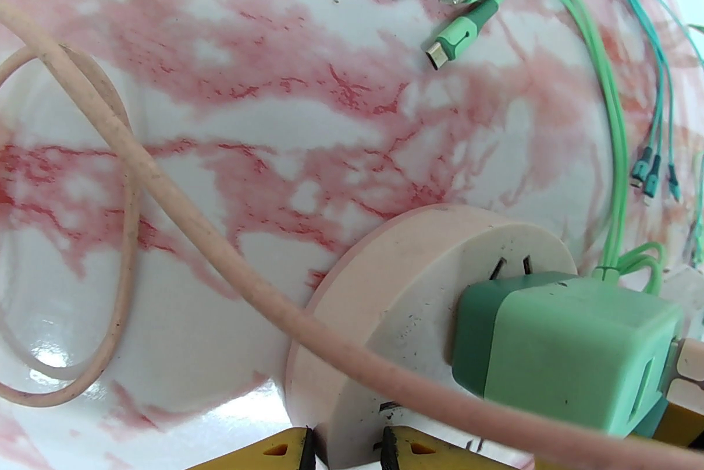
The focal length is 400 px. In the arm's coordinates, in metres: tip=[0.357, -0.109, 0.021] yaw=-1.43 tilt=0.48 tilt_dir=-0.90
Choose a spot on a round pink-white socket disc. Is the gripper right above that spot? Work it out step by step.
Round pink-white socket disc: at (392, 297)
Spot straight below the gripper: (326, 429)
Offset right in the image: about 0.009 m
Offset up in the image: about 0.039 m
Image right, in the arm's axes = (cos(yaw), sin(yaw)) = (cos(-1.43), sin(-1.43)) = (0.140, -0.990)
Image up, in the arm's axes = (-sin(yaw), cos(yaw)) = (0.990, 0.140)
Move = offset right * image right + offset up * image up = 0.009 * (0.140, -0.990) + 0.039 * (0.990, 0.140) = (0.040, -0.003) m
Target = tip + move = (0.357, -0.109) + (0.040, -0.003) = (0.397, -0.112) m
Length of the move = sqrt(0.040^2 + (-0.003)^2) = 0.040 m
Lined up (within 0.02 m)? 0.040 >= 0.02, so no
